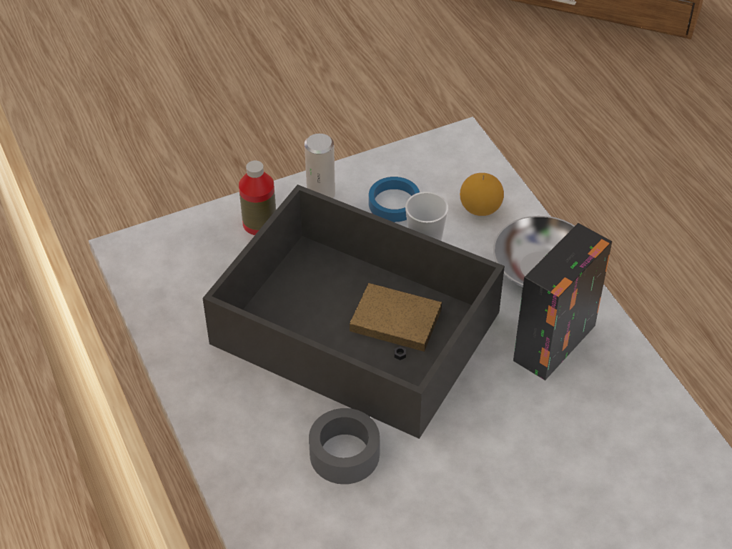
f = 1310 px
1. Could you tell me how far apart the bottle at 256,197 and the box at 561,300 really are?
0.60 meters.
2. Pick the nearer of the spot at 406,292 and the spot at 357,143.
The spot at 406,292.
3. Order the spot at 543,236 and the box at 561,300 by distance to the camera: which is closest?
The box at 561,300.
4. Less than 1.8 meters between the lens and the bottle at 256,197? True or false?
False.
